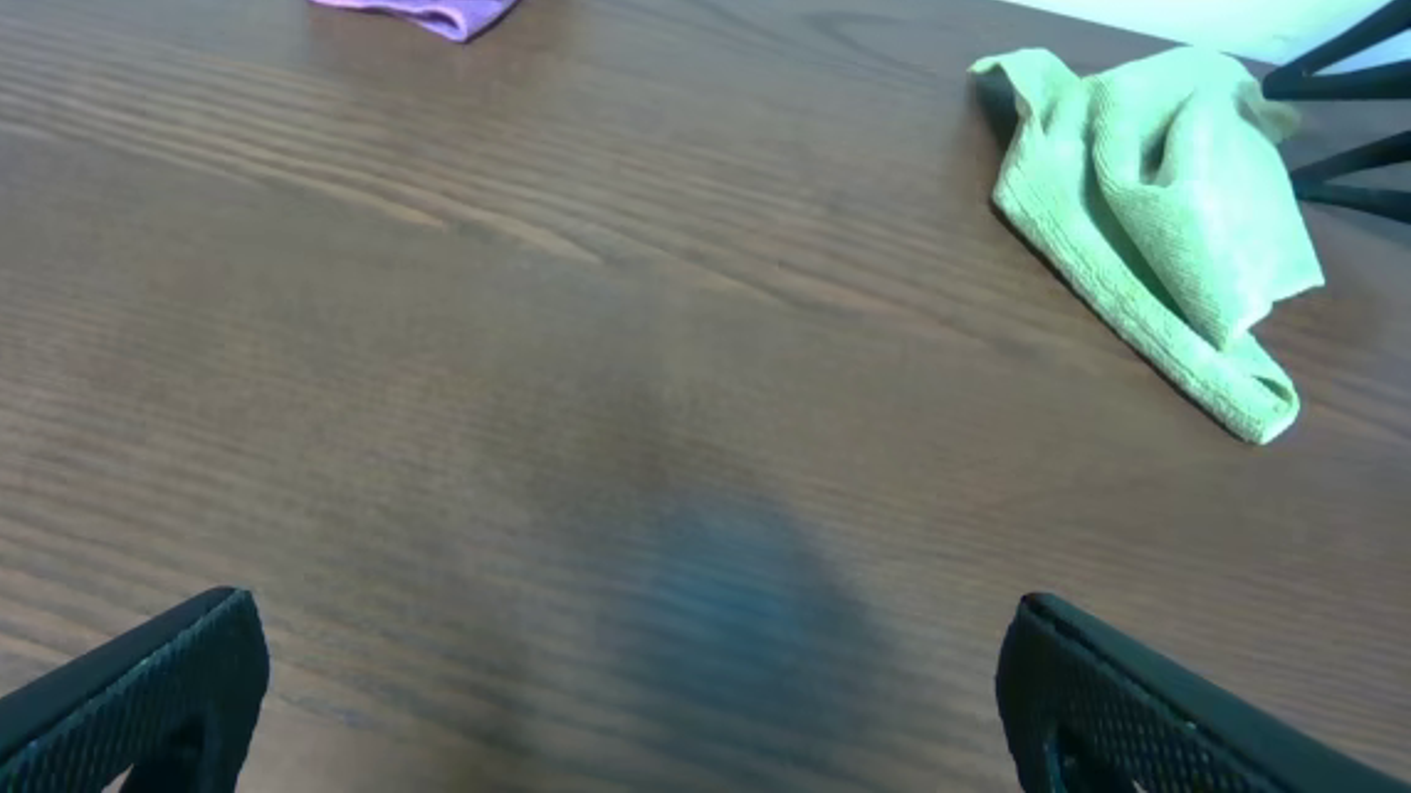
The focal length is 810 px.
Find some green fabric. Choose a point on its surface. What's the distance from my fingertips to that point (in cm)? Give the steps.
Where the fingertips would meet: at (618, 633), depth ≈ 9.5 cm
Green fabric: at (1145, 191), depth ≈ 33.7 cm
Ahead = object depth - fingertip depth = 33.7 - 9.5 = 24.2 cm
Right of the fingertips ≈ 22.1 cm
Down from the fingertips ≈ -10.1 cm
Distance = √(ahead² + right² + down²) = √(24.2² + 22.1² + (-10.1)²) = 34.3 cm
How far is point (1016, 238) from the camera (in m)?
0.38
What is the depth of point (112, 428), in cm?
24.0
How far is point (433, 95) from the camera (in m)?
0.38
